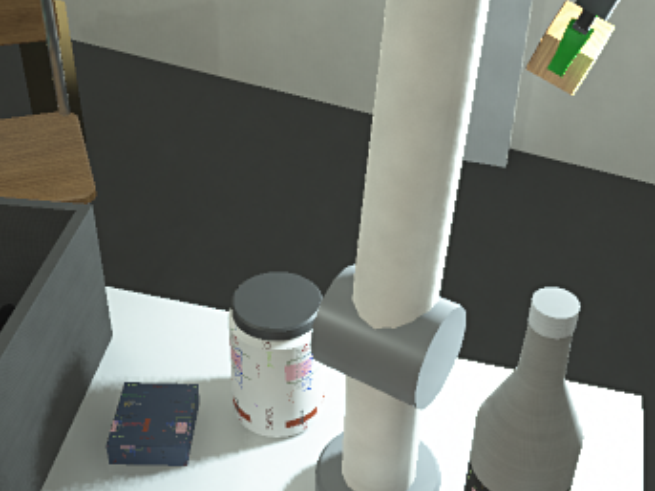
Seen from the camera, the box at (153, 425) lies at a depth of 0.838 m.
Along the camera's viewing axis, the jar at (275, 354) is 0.790 m out.
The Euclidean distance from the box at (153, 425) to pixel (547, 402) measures 0.398 m.
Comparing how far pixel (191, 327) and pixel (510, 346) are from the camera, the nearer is pixel (191, 327).
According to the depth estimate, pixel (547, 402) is 0.589 m from the camera.
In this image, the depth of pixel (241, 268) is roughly 2.551 m.
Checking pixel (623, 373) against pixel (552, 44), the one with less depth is pixel (552, 44).
